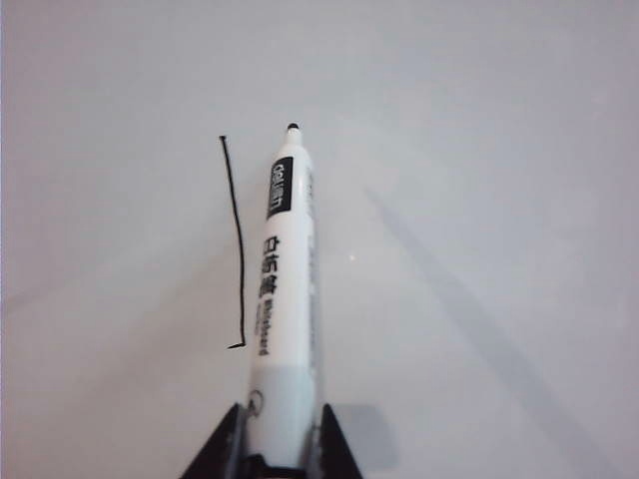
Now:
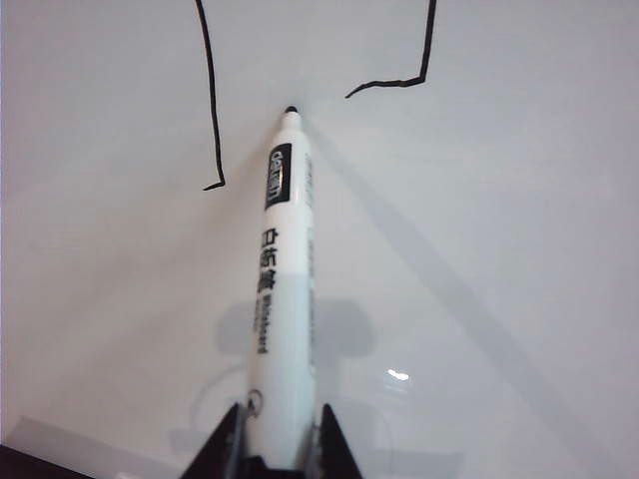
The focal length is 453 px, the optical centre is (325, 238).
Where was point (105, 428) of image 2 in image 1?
out of view
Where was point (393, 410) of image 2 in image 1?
out of view
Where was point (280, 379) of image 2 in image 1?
moved
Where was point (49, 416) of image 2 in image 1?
out of view
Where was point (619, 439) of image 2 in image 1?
out of view
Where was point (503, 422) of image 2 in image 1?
out of view
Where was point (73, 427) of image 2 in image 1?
out of view
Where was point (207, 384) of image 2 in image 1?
out of view
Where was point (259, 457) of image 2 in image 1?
on the gripper
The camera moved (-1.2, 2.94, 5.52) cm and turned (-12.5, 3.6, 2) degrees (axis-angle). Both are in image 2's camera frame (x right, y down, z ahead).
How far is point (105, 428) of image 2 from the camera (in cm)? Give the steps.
In image 1: out of view, so can't triangulate
Estimated depth: about 38.4 cm
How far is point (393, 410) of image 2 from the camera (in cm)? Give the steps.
In image 1: out of view, so can't triangulate
Estimated depth: about 25.6 cm
